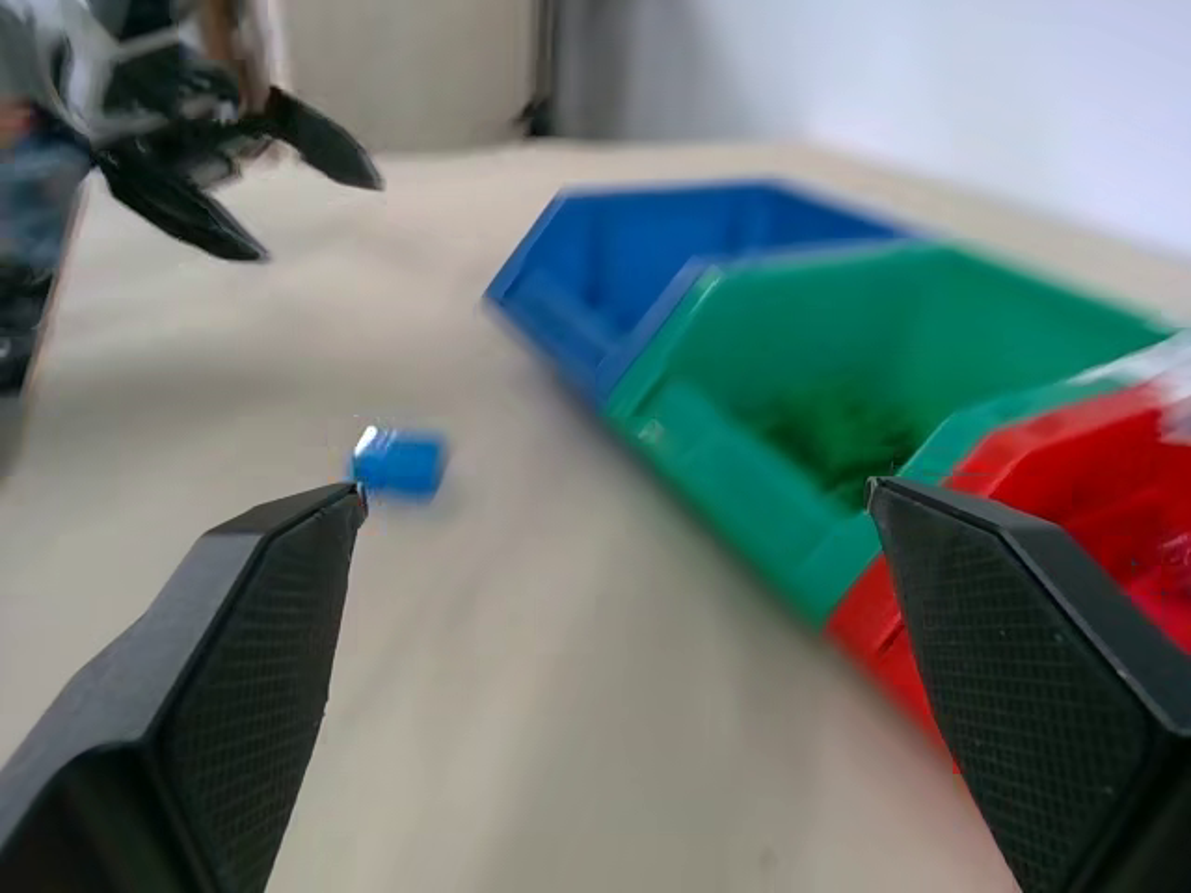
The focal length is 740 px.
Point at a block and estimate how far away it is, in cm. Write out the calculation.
Pixel: (401, 462)
Edge pixels: (353, 459), (445, 468)
Apparent size = √((445 − 353)² + (468 − 459)²) = 92 px
Real size ≈ 3.3 cm
Distance = focal length × real size ÷ apparent size = 740 × 3.3 ÷ 92 = 26.5 cm
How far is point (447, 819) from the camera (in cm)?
16.8
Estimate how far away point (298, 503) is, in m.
0.085
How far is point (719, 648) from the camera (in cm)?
21.4
